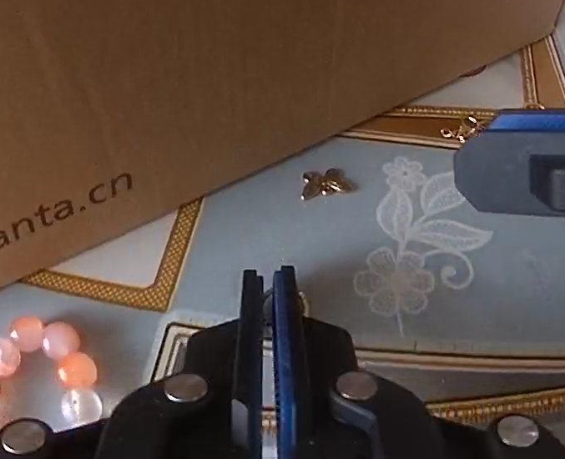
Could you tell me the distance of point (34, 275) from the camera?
0.434 ft

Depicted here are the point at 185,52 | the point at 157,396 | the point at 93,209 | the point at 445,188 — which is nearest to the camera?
the point at 157,396

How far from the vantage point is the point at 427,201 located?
0.151 m

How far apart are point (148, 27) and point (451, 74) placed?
0.122 m

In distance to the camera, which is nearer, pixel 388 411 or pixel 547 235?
pixel 388 411

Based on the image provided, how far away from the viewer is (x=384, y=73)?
0.494ft

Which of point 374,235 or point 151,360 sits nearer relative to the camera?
point 151,360

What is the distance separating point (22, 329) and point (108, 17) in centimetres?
7.9

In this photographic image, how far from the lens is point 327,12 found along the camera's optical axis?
0.389 feet

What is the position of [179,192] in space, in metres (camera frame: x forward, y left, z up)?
(0.140, 0.028, 0.010)

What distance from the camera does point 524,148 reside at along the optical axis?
95 mm

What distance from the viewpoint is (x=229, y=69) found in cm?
11.6

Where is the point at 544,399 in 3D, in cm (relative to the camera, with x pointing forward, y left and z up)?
(11.5, -6.7, -4.5)

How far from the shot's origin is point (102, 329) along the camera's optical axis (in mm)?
125

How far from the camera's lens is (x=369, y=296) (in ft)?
0.436

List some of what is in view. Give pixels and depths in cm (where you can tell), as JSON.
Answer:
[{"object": "cardboard box", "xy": [174, 19], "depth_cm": 9.6}, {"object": "small butterfly charm", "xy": [326, 182], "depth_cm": 15.4}, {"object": "bead bracelet", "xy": [26, 374]}]

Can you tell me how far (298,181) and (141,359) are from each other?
69mm

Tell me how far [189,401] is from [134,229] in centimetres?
7.3
